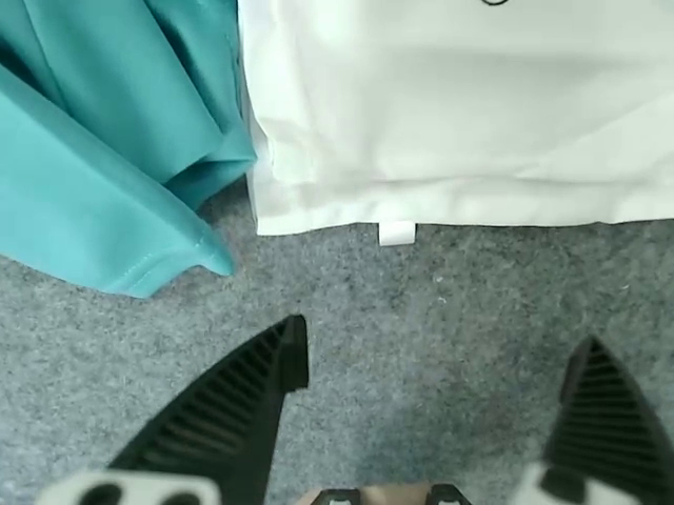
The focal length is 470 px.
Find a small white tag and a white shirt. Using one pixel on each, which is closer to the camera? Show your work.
Small white tag: at (397, 235), depth: about 18.3 cm
White shirt: at (453, 105), depth: about 15.9 cm
Compare the depths: 15.9 < 18.3
Answer: white shirt
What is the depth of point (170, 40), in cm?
13.4
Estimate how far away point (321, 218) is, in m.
0.17
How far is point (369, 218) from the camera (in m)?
0.17
